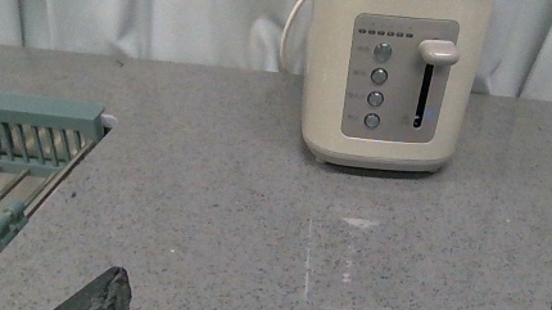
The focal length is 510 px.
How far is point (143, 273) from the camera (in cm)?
37.0
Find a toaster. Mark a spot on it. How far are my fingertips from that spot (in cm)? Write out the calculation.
Where the fingertips would meet: pixel (341, 285), depth: about 10.2 cm
Toaster: pixel (402, 7), depth: about 40.2 cm
Forward = object depth - fingertip depth = 40.2 - 10.2 = 30.0 cm
Right of the fingertips: about 7.9 cm
Down from the fingertips: about -16.4 cm
Total distance = sqrt(forward^2 + right^2 + down^2) = sqrt(30.0^2 + 7.9^2 + (-16.4)^2) = 35.1 cm
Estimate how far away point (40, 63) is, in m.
0.713
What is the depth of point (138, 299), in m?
0.349
